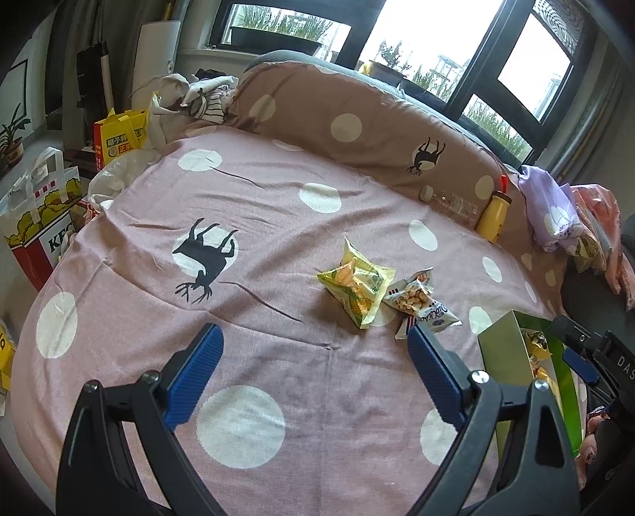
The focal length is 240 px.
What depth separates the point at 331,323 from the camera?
0.805 ft

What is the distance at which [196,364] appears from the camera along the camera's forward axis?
0.08m

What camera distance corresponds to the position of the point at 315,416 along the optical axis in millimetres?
176

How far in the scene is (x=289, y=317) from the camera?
233 mm

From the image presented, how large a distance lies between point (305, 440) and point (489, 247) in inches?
23.46

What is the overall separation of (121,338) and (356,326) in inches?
9.22

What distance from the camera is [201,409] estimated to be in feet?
0.48

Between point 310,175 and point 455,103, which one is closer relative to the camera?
point 310,175

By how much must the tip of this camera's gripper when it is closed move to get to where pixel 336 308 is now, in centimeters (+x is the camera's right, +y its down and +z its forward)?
(2.0, 1.8, 12.8)

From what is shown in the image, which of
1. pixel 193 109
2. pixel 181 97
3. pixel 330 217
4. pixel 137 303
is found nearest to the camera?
pixel 137 303

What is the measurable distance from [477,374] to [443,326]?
19.8cm

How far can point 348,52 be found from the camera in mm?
816

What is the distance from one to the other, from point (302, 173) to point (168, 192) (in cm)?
22.6

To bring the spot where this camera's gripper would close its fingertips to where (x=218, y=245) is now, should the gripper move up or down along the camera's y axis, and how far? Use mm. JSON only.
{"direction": "up", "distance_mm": 51}

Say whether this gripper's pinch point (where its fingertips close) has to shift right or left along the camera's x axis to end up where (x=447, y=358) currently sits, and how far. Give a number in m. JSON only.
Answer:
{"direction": "right", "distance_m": 0.051}

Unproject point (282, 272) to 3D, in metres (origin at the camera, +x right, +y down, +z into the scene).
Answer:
(-0.039, 0.013, 0.262)

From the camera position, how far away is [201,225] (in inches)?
10.25

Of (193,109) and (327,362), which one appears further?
(193,109)

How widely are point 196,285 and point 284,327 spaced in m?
0.10

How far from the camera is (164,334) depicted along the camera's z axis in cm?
17.0

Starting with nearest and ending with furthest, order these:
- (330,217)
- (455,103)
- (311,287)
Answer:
(311,287), (330,217), (455,103)

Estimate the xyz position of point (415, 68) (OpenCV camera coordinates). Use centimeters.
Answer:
(50.2, -98.4, 89.3)

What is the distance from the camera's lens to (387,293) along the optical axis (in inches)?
11.26

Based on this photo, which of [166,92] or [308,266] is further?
[166,92]

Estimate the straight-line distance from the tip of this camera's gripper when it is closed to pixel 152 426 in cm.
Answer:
9.9

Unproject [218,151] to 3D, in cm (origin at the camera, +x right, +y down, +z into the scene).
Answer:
(-17.2, -18.8, 36.8)

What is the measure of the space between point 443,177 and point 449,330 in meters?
0.41
